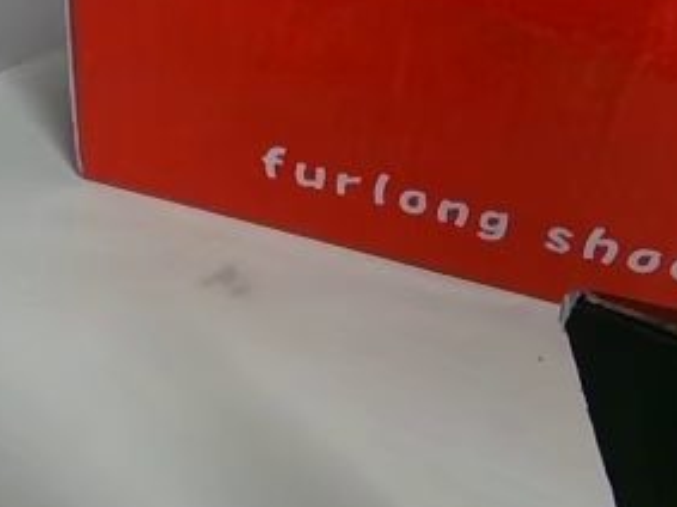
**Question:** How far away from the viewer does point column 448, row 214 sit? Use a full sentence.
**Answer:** The estimated depth of point column 448, row 214 from the camera is 21.3 cm.

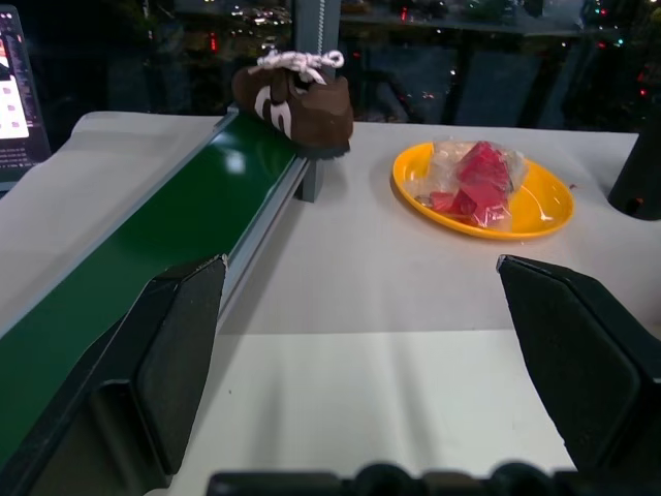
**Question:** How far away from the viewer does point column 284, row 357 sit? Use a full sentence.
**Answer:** The estimated depth of point column 284, row 357 from the camera is 27.0 cm.

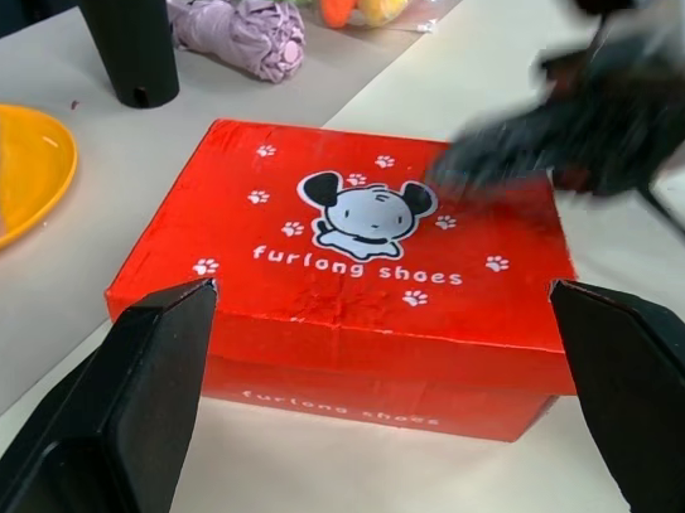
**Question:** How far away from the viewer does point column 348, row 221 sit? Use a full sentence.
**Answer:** The estimated depth of point column 348, row 221 from the camera is 24.9 cm.

